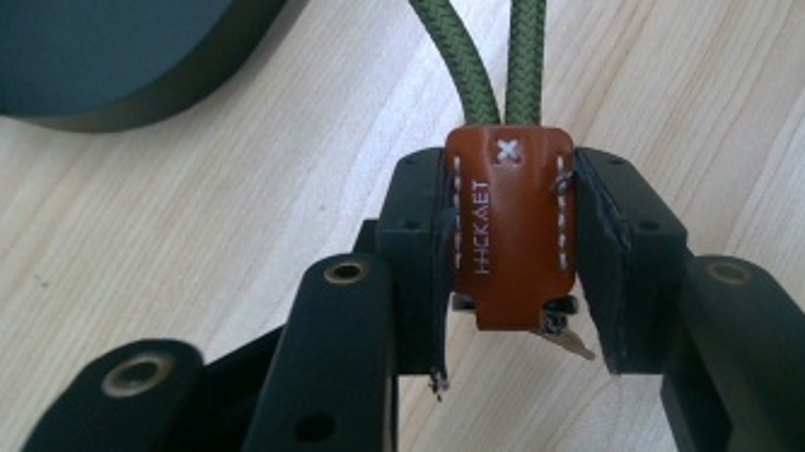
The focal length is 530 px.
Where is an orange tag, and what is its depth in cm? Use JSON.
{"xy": [506, 160], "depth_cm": 9.8}
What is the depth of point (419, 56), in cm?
20.6
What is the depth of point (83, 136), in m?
0.20
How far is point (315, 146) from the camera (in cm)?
20.4
